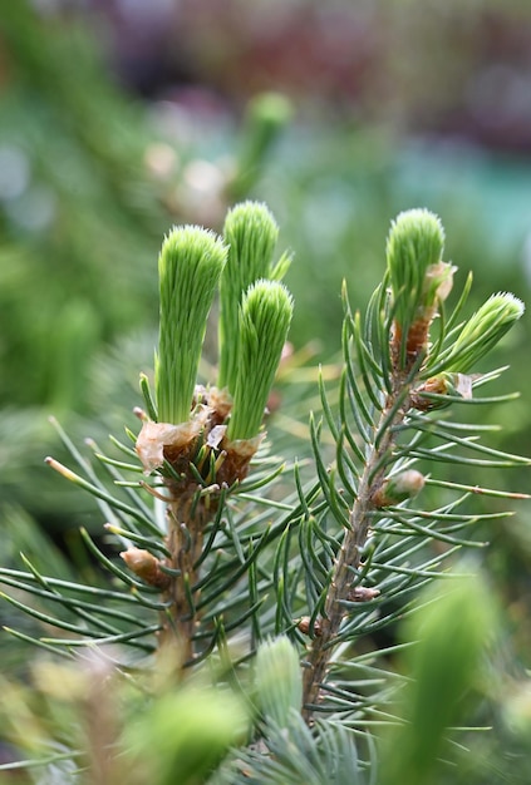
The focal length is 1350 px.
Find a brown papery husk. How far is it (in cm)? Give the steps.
Position in the image: (168, 440)
Endpoints: (139, 458), (207, 418)
Apparent span = √((207 - 139)² + (458 - 418)²) = 79 px
Real span ≈ 1.1 cm
Depth = focal length × real span / apparent span = 1350 × 1.1 / 79 = 18.8 cm
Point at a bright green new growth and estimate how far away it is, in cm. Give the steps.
Position in the image: (183, 314)
Endpoints: (168, 421), (196, 226)
Apparent span = √((196 - 168)² + (421 - 226)²) = 197 px
Real span ≈ 2.6 cm
Depth = focal length × real span / apparent span = 1350 × 2.6 / 197 = 17.8 cm
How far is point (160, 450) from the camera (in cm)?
18.6
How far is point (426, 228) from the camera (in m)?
0.171
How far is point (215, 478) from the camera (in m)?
0.191
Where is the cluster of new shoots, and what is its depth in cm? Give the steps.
Position in the image: (209, 413)
Endpoints: (163, 635), (246, 202)
Apparent span = √((246 - 163)² + (635 - 202)²) = 441 px
Real span ≈ 6.2 cm
Depth = focal length × real span / apparent span = 1350 × 6.2 / 441 = 19.0 cm
